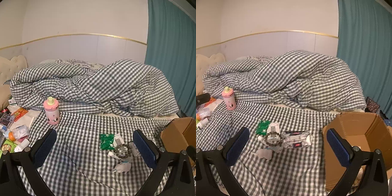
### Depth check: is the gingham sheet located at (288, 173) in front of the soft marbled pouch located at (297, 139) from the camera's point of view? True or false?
True

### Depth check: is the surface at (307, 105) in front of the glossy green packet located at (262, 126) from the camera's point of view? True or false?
False

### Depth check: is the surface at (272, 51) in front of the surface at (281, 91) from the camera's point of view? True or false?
False

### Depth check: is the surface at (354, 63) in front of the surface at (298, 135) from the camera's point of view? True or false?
False

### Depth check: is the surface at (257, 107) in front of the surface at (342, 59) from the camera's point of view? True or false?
True

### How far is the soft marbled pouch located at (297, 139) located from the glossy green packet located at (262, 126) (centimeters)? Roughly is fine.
About 18 cm apart.

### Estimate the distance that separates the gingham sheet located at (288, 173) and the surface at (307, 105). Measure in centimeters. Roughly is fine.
Estimated: 40 cm.

